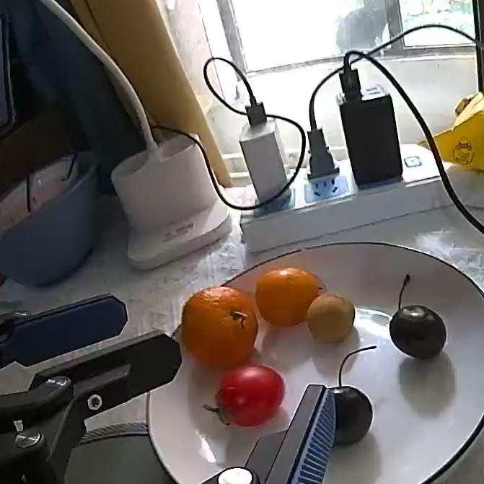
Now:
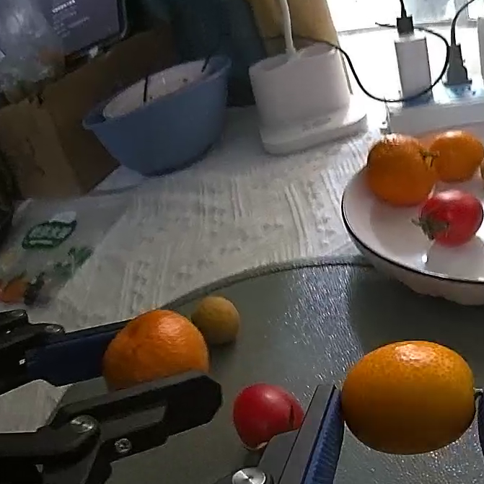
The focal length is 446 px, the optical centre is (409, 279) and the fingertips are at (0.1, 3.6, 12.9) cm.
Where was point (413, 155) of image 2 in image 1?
[223, 316]
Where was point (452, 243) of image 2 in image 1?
[254, 430]
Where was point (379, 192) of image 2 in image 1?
[195, 353]
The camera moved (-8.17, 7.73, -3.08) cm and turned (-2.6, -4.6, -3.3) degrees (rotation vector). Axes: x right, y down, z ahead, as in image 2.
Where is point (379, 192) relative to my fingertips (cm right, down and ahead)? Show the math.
Same point in image 1: (195, 353)
Lens distortion: too large to triangulate
Depth by eye ≈ 26.3 cm
Right of the camera ≈ -1.8 cm
Down from the camera ≈ -5.3 cm
From the fingertips = (right, down, depth) − fingertips = (-1.8, -5.3, 26.3) − (0.1, 3.6, 12.9) = (-1.9, -8.9, 13.4) cm
Would the fingertips close on that exact spot? no
